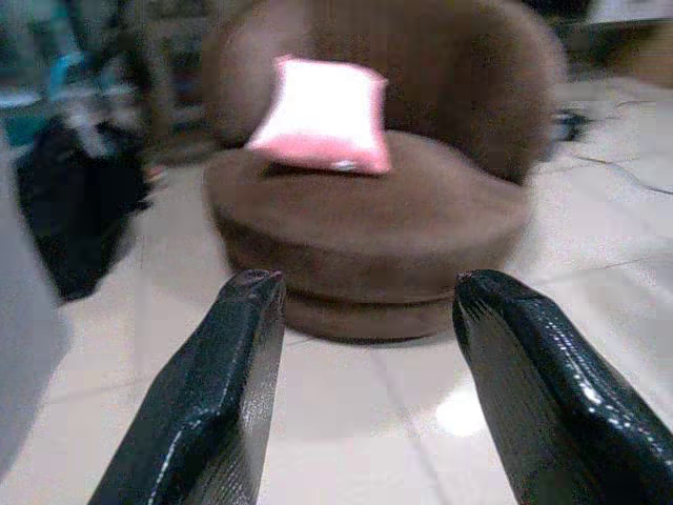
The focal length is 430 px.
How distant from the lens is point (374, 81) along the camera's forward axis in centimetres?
99.4

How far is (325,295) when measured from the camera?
33.64 inches

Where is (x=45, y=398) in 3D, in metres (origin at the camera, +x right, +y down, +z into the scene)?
(-0.597, 0.310, 0.882)

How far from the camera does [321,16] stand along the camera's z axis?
1.035 m

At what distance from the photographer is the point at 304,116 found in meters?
0.840

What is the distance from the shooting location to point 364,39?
1039 mm

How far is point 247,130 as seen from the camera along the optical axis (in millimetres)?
989

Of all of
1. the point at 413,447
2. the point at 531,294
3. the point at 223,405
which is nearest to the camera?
the point at 223,405

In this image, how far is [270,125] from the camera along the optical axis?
830 millimetres

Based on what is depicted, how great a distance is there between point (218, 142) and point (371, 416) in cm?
69.5

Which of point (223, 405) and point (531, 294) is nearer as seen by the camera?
point (223, 405)

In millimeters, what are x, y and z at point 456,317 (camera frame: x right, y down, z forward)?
(29, 17, 103)

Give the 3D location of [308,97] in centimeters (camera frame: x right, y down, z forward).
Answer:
(-5.6, -30.9, 87.9)

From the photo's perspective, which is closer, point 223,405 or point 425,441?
point 223,405

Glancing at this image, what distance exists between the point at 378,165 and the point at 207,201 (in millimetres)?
374

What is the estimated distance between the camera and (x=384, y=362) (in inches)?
36.83

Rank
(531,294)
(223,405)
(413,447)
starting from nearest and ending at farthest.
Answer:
(223,405) → (531,294) → (413,447)

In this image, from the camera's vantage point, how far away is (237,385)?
6.1 cm

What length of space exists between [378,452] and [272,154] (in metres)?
0.606

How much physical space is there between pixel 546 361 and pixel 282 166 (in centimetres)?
85.6

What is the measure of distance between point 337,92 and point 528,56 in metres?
0.393

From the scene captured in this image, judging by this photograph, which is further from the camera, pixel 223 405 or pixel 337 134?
pixel 337 134

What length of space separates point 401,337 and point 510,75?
0.590 m
